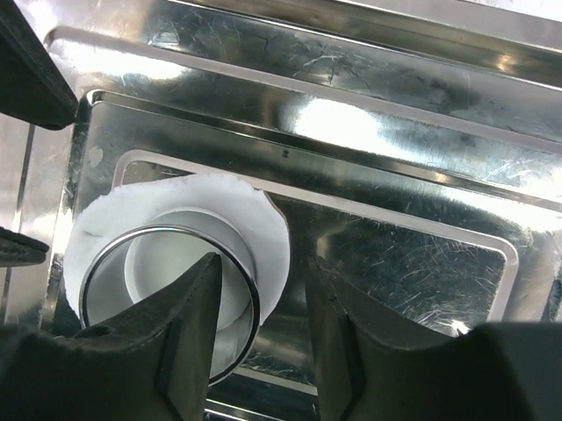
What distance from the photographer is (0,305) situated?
0.178 metres

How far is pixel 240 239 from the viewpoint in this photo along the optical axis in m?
0.160

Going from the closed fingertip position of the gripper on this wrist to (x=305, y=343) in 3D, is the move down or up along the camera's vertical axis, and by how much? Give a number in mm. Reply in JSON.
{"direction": "down", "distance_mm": 42}

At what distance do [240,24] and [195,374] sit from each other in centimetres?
13.4

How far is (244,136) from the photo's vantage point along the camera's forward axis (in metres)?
0.162

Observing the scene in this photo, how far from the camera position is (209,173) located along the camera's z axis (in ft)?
0.539

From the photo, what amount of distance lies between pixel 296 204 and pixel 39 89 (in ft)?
0.342

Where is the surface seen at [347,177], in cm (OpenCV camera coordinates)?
(2.8, -1.4, 16.2)

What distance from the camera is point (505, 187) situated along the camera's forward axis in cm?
15.9

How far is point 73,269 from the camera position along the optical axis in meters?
0.167

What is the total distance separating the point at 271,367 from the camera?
0.174 meters

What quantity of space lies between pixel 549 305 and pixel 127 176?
191 mm

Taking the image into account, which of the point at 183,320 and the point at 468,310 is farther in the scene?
the point at 468,310

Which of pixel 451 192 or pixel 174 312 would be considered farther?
pixel 451 192

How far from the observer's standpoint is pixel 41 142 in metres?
0.167

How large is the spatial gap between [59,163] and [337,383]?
15.3 cm

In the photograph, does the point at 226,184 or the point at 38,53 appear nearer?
the point at 38,53

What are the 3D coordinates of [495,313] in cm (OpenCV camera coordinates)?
(9.3, 4.4, 16.5)

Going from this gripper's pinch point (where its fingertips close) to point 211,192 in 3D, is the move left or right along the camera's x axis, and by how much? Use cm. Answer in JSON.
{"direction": "left", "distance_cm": 2.3}

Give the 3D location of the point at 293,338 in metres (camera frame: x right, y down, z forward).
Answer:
(0.006, 0.057, 0.172)

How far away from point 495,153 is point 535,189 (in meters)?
0.022

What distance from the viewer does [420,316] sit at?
167 millimetres

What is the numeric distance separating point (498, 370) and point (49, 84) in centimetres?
9.7

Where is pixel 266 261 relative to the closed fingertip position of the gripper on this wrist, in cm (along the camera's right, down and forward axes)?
(0.1, 0.4, 1.3)

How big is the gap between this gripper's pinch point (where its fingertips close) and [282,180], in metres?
0.035
